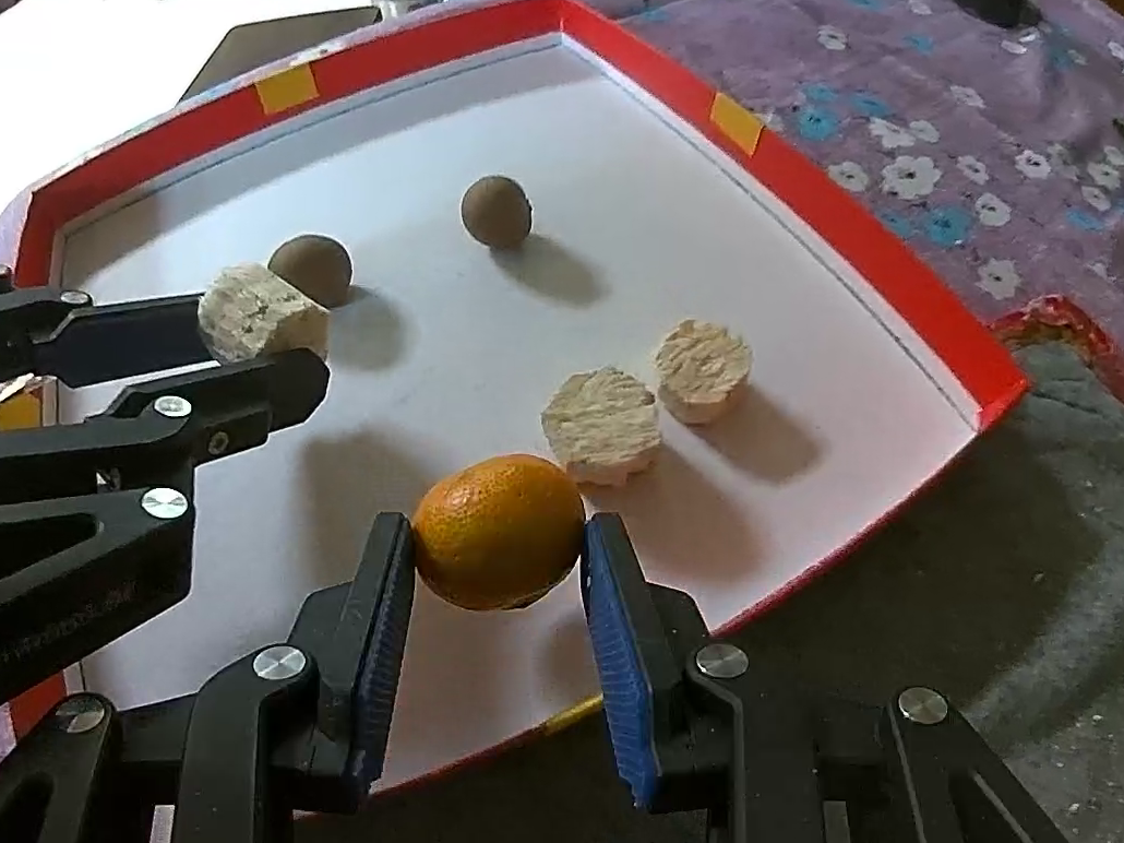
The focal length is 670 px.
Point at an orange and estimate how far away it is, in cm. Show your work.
Location: (499, 530)
Endpoints: (487, 460), (512, 611)
Size in the image = sqrt((512 - 487)**2 + (611 - 460)**2) = 153 px
Real size ~ 2.7 cm
Distance = focal length * real size / size in the image = 670 * 2.7 / 153 = 11.8 cm
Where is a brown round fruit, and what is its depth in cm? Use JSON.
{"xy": [313, 270], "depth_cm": 19.1}
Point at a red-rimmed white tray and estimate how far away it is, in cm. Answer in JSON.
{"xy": [853, 218], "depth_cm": 18.0}
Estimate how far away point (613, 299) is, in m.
0.196
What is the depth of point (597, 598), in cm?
10.3
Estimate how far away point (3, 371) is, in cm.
12.4
